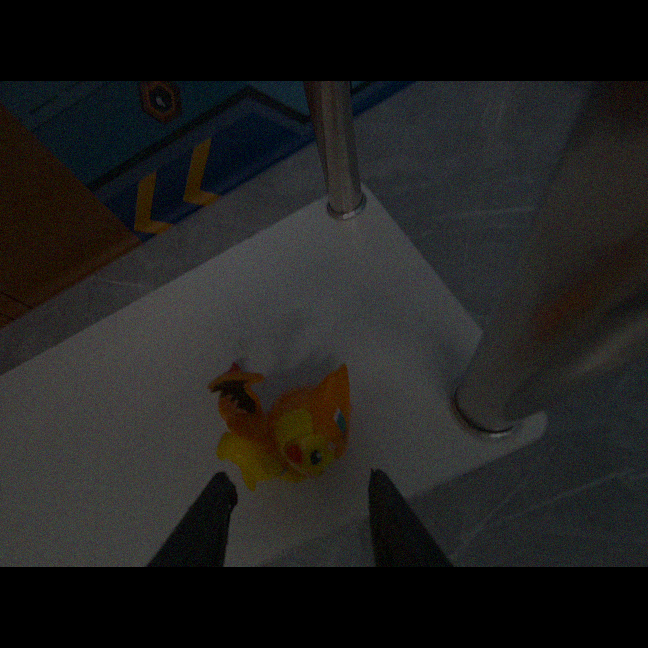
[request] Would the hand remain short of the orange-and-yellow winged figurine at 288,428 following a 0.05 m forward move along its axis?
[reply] no
